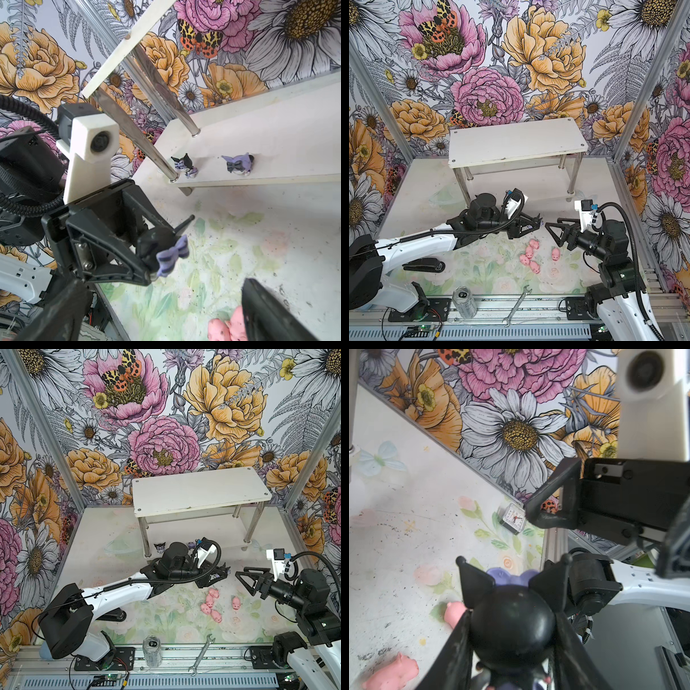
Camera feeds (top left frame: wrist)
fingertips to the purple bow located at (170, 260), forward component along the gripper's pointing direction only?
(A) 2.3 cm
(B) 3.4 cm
B
